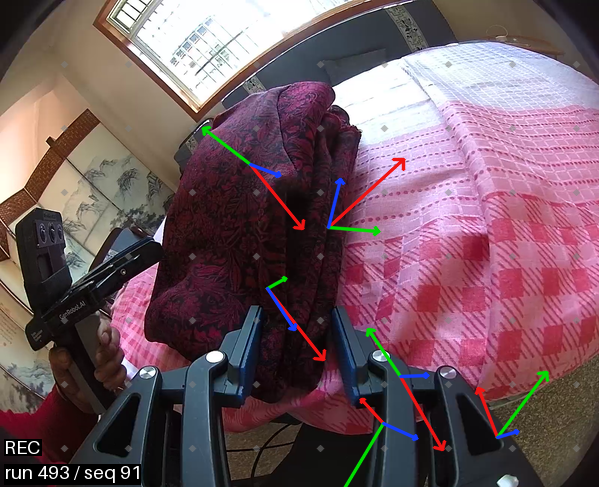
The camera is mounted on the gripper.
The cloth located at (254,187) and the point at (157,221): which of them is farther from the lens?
the point at (157,221)

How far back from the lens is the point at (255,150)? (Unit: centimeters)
14.8 centimetres

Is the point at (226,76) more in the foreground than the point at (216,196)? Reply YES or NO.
NO

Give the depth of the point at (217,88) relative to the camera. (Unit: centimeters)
131.7 centimetres

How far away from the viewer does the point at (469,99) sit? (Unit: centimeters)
13.8 centimetres

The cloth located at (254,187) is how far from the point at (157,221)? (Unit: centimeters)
217.5 centimetres

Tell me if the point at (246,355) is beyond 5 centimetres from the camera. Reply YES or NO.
YES

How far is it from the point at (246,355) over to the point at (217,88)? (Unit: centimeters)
185.9 centimetres

